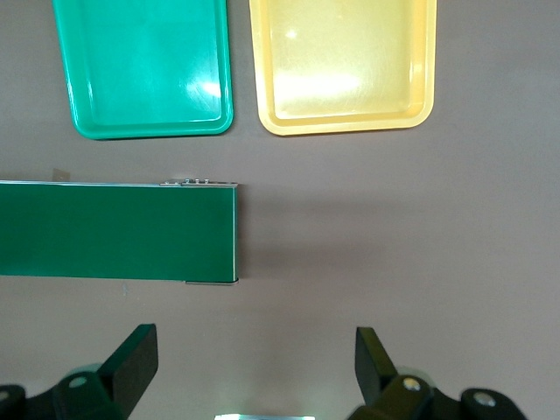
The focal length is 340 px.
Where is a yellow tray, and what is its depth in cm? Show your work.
Pixel: (343, 65)
Edge pixels: (255, 67), (433, 67)
Apparent span = 433 - 255 = 178 px
True span ~ 26.5 cm
Distance from the camera = focal length * true span / apparent span = 340 * 26.5 / 178 = 50.6 cm
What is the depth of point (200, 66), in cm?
52.7
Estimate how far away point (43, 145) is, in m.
0.559
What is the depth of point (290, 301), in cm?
60.9
